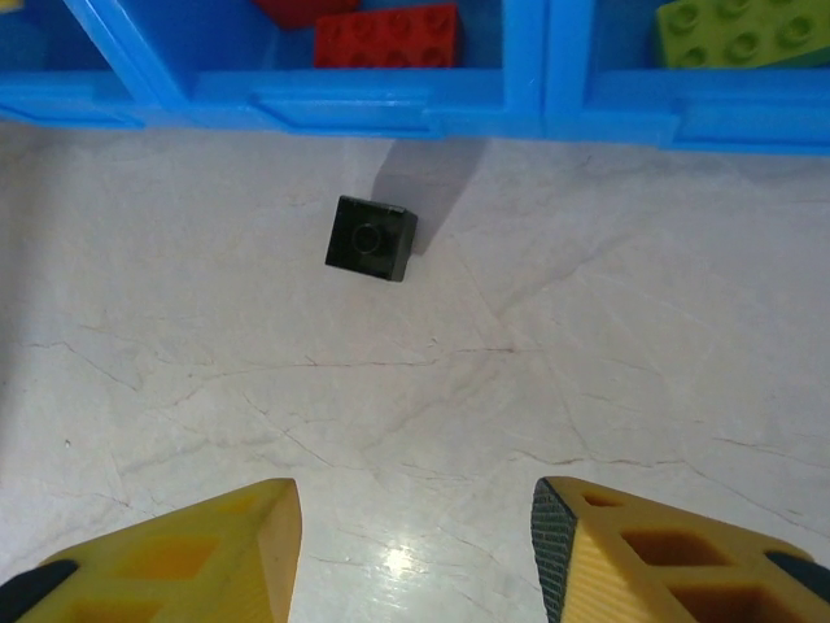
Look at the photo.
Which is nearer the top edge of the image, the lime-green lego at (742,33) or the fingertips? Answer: The lime-green lego at (742,33) is closer to the top edge than the fingertips.
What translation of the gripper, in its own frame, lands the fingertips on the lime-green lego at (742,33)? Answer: Shift 11.4 cm right, 8.2 cm up and 13.4 cm forward.
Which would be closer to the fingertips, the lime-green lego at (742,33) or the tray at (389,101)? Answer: The nearer one: the tray.
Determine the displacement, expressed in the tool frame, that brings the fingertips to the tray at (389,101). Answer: In the tool frame, the offset from the fingertips to the tray at (389,101) is 0.9 cm left, 6.0 cm up and 13.1 cm forward.
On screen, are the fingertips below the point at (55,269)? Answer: Yes.
